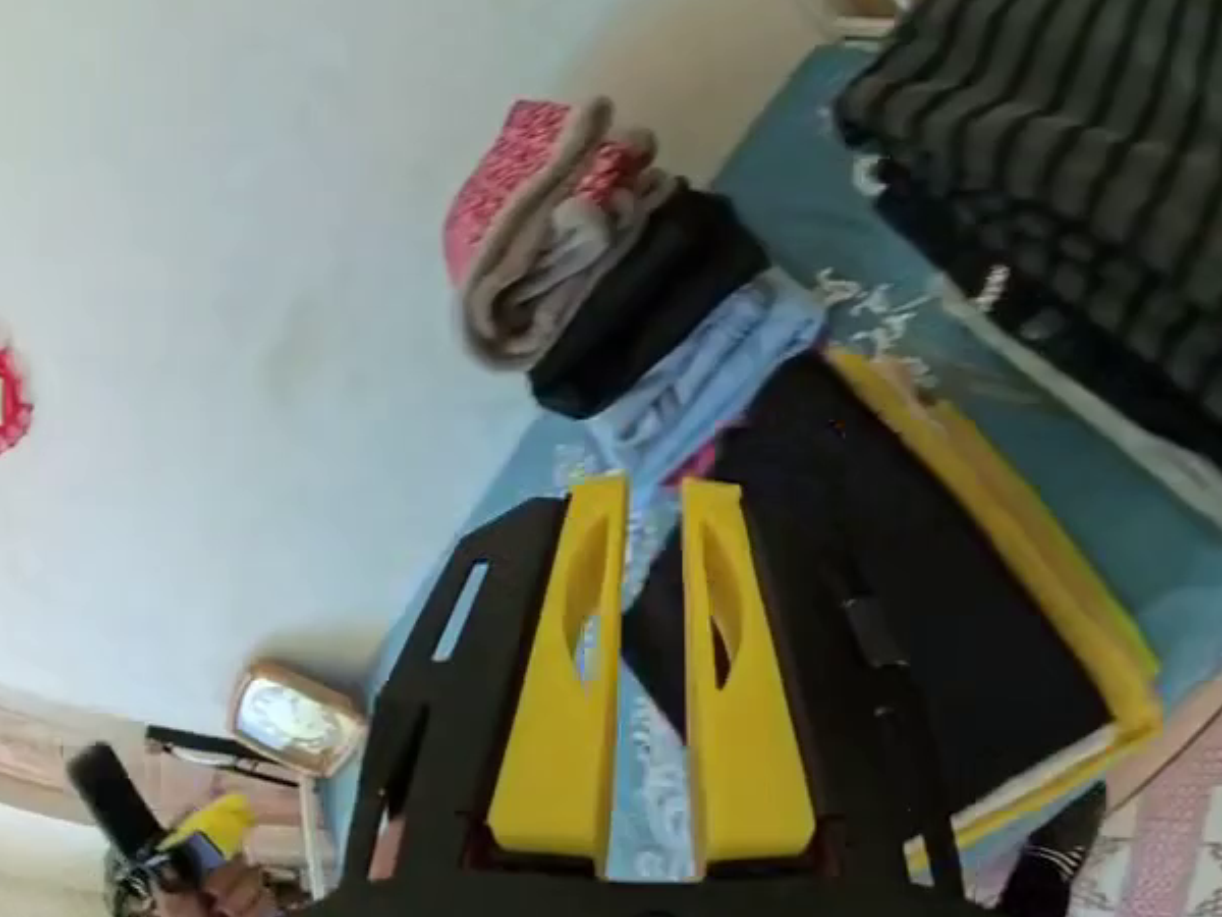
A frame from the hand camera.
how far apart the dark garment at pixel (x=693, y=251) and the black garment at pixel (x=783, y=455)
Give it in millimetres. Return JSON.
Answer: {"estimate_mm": 208}
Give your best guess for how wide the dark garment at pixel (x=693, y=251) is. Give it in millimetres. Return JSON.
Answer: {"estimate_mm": 91}
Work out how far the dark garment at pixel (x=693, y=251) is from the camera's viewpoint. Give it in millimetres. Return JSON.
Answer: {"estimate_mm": 481}
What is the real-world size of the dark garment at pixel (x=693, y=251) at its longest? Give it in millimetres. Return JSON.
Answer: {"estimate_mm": 252}
